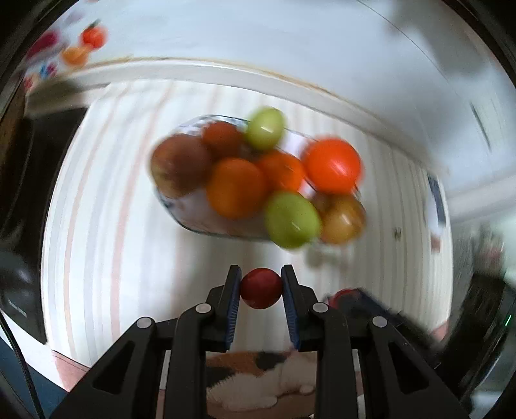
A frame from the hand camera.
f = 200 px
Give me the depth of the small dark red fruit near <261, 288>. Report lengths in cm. 10.7
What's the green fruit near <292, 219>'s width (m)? 0.055
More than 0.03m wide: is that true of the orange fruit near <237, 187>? yes
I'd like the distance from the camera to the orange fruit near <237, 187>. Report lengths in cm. 19.0
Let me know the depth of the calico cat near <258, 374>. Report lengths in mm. 210
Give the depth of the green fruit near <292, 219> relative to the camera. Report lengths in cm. 19.1
